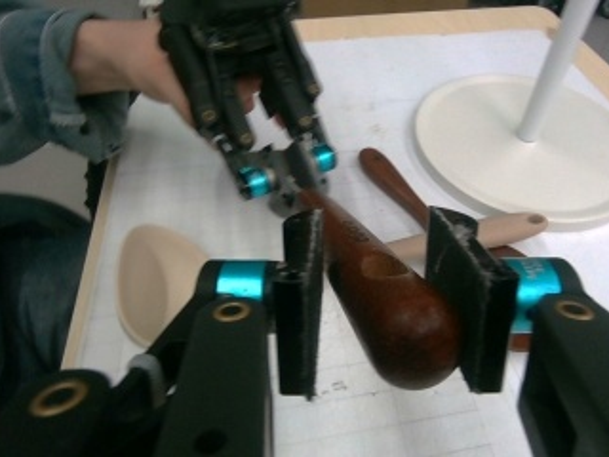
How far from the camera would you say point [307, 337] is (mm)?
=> 77 millimetres
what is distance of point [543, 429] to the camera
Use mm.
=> 64 millimetres
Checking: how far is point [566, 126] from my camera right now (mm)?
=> 380 millimetres
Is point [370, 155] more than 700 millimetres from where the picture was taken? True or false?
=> false
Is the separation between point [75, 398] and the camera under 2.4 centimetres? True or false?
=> false
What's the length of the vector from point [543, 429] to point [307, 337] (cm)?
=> 4.2 centimetres
